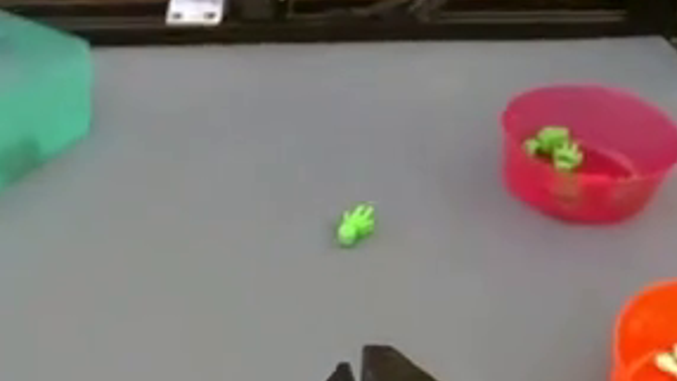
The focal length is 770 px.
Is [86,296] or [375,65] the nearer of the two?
[86,296]

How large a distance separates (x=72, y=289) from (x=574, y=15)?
1.737ft

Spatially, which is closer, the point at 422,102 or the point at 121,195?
the point at 121,195

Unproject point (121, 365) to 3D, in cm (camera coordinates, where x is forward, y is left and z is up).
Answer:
(41.2, 12.1, -9.8)

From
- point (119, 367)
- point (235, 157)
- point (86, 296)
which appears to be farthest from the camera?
point (235, 157)

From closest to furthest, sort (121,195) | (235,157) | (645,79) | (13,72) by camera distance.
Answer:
1. (121,195)
2. (235,157)
3. (13,72)
4. (645,79)

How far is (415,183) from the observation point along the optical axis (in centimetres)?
55.7

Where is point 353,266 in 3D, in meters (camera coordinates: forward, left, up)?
(0.485, -0.009, -0.048)

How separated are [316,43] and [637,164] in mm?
302

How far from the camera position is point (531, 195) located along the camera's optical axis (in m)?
0.53

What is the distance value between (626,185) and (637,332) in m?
0.11

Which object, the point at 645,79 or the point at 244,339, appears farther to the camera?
the point at 645,79

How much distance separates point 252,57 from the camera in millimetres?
696

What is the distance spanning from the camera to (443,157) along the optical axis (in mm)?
582

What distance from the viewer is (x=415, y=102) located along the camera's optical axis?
64.2cm

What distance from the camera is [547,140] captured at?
580mm

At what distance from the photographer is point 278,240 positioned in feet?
1.64

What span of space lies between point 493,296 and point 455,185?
0.361 feet

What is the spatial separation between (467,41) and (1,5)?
1.481 ft

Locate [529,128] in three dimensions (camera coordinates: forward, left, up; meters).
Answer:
(0.583, -0.138, 0.044)

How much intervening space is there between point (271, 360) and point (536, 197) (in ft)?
0.72

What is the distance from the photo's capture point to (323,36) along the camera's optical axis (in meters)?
0.72

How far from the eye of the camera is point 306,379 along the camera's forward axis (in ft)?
1.35
